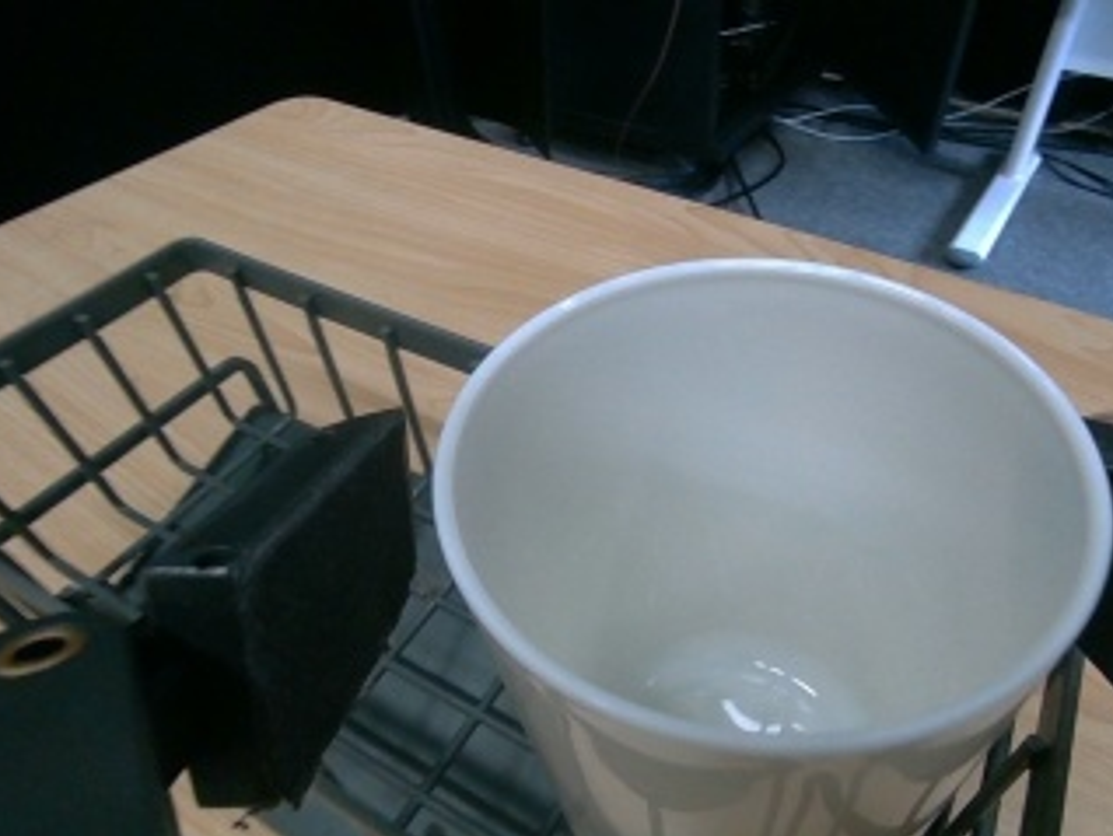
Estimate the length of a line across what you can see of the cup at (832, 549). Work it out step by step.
True size ~ 6.0 cm
Edge pixels: (442, 549), (1111, 549)
Size in pixels = 1111 - 442 = 669 px
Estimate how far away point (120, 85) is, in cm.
100.8
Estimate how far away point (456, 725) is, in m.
0.189
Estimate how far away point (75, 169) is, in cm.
100.4
